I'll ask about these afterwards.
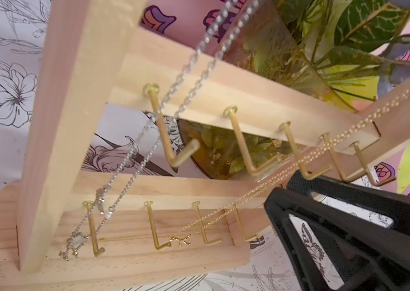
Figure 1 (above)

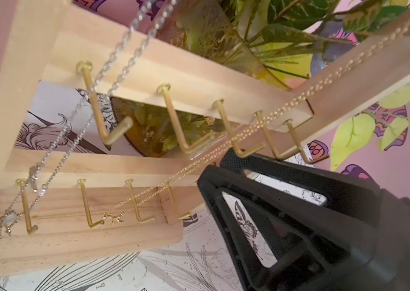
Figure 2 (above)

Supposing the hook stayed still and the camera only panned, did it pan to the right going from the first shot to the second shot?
Yes.
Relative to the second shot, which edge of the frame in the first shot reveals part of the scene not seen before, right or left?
Left.
